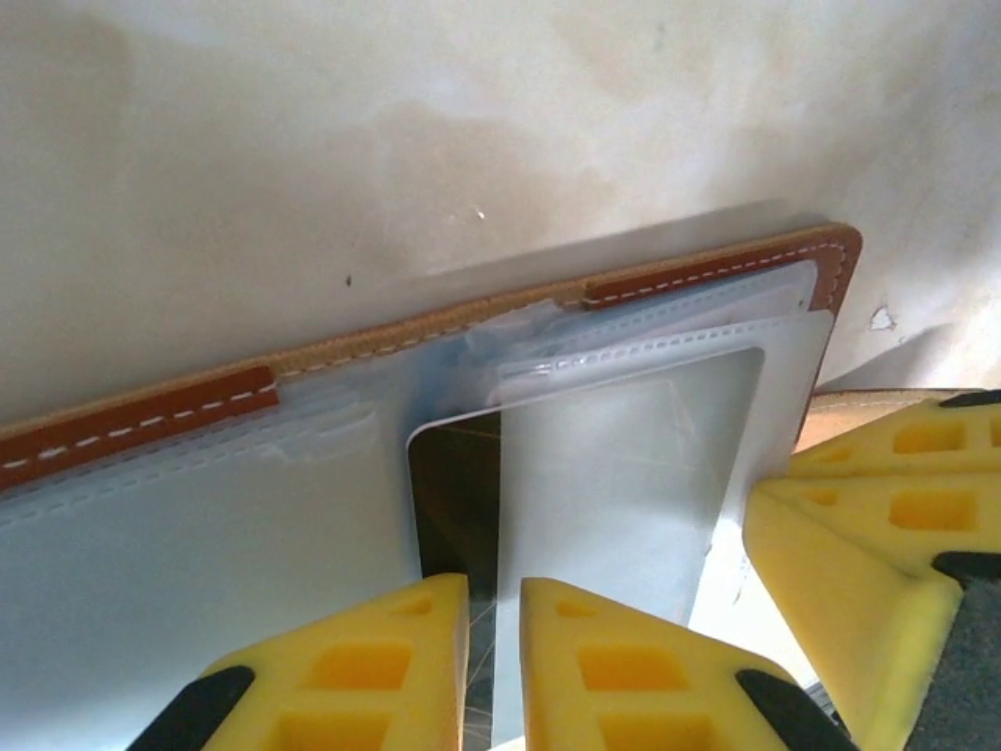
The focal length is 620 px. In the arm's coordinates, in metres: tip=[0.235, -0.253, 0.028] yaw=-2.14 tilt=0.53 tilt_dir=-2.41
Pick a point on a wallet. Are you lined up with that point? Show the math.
Wallet: pixel (193, 517)
Going straight down, the gripper lands at: (488, 594)
Error right in the picture ≈ -0.036 m
Error up in the picture ≈ 0.026 m
Picture right, in the arm's axes = (cos(yaw), sin(yaw)) = (cos(-2.14), sin(-2.14)) = (-0.539, -0.842)
Picture up, in the arm's axes = (-sin(yaw), cos(yaw)) = (0.842, -0.539)
Move = error right × picture right + error up × picture up = -0.036 × (-0.539, -0.842) + 0.026 × (0.842, -0.539) = (0.041, 0.016) m
New position = tip + move = (0.235, -0.253) + (0.041, 0.016) = (0.276, -0.237) m
Distance to move = √(0.041² + 0.016²) = 0.044 m
Lined up (within 0.02 m)? 0.044 ≥ 0.02, so no
